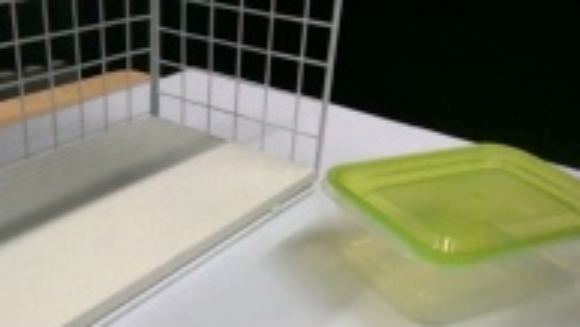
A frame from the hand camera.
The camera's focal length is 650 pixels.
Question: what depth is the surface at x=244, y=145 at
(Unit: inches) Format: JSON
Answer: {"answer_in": 19.6}

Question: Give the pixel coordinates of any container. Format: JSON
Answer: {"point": [476, 217]}

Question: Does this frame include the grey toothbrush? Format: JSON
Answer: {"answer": false}

